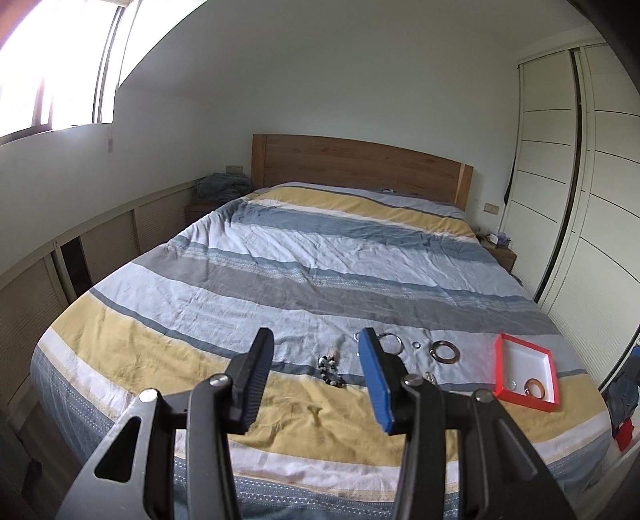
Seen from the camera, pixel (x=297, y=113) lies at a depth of 1.715 m.
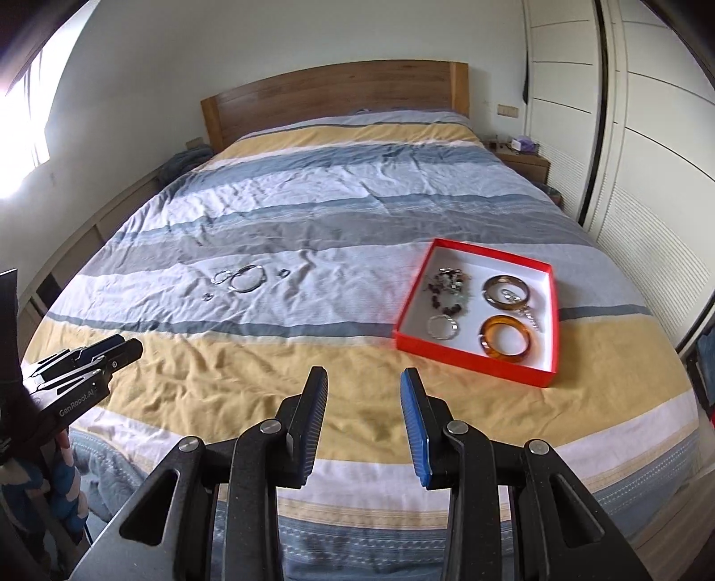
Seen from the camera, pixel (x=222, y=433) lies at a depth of 0.266 m.
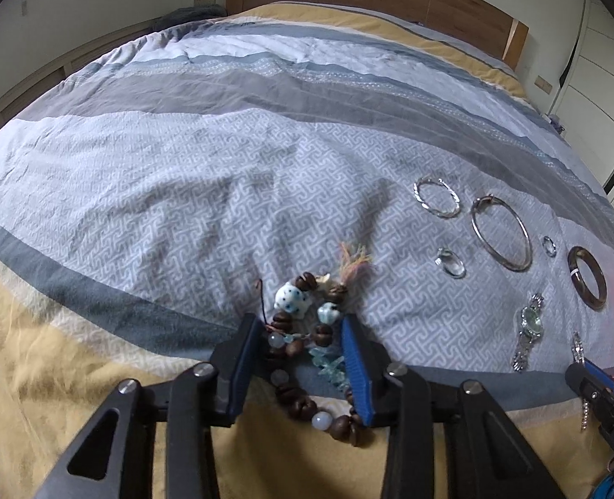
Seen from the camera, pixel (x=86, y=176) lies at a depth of 0.145 m.
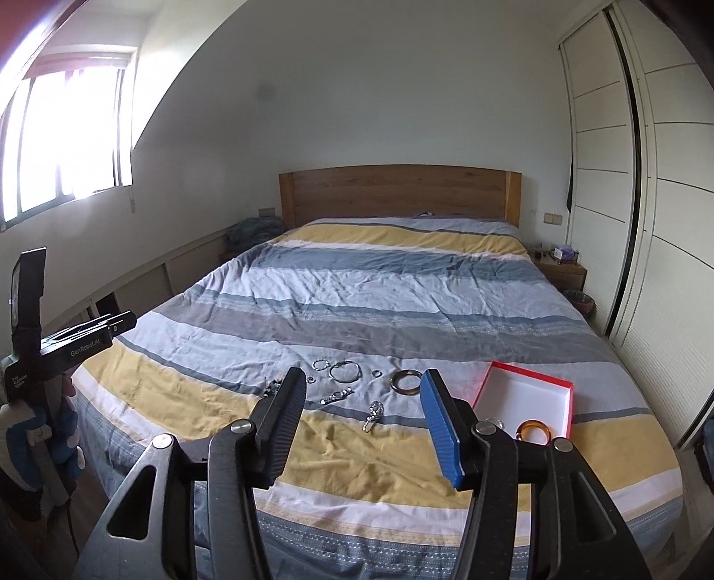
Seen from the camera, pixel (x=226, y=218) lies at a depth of 2.041 m.
